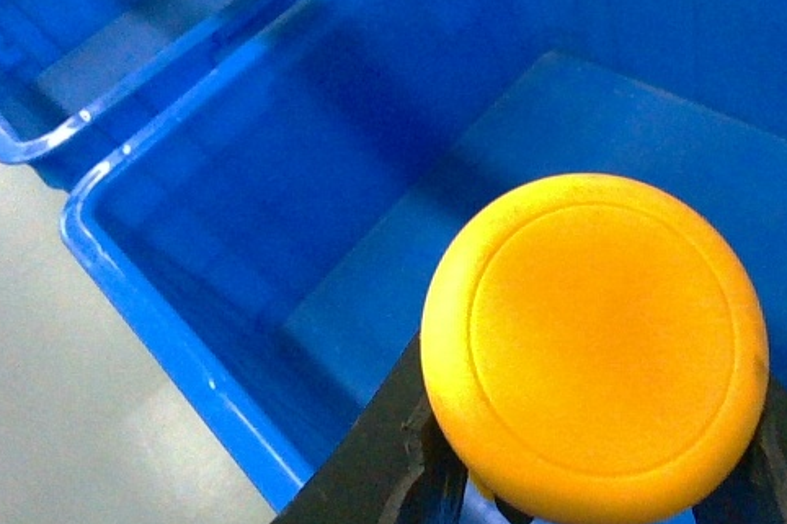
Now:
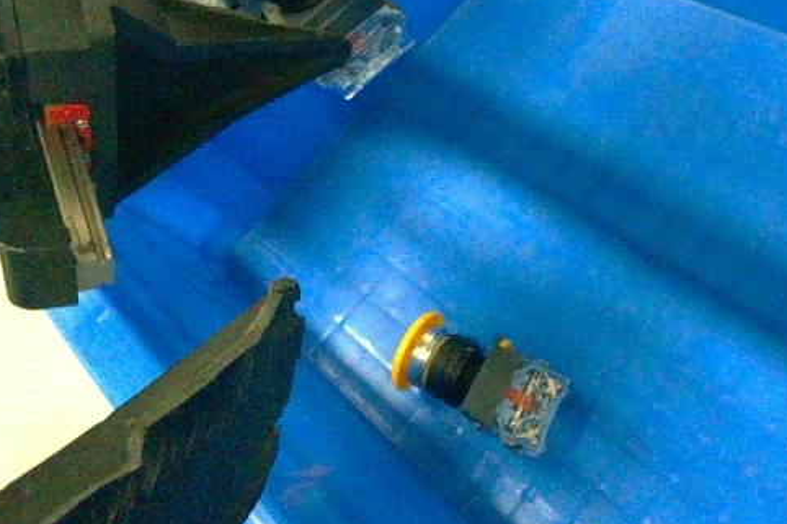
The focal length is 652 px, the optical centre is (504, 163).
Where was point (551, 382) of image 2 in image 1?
hidden
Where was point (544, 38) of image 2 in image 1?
[570, 135]
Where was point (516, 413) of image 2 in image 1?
hidden
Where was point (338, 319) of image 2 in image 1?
hidden
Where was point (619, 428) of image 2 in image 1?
hidden
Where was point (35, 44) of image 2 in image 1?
moved
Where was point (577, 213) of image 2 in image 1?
hidden
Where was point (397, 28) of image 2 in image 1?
moved
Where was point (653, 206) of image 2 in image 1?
hidden
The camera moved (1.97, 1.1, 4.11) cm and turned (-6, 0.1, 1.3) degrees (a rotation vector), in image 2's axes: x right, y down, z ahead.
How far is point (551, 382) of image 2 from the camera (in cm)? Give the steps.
In image 1: hidden, so can't triangulate
Depth ≈ 27.5 cm
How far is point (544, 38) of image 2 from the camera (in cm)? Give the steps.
In image 1: (570, 135)
Lens distortion: small
Without the rotation = (570, 135) rotated by (6, -0.1, -1.3) degrees = (568, 65)
Shift in y = 65 - 38 = 27 px
Pixels from centre = 65 - 163 = -98 px
Depth = (focal length × move down - pixels from centre × move ahead) / shift = (652 × 1.1 - (-98) × 4.11) / 27 = (717.2 - (-402.78)) / 27 = 1119.98 / 27 = 41.5 cm
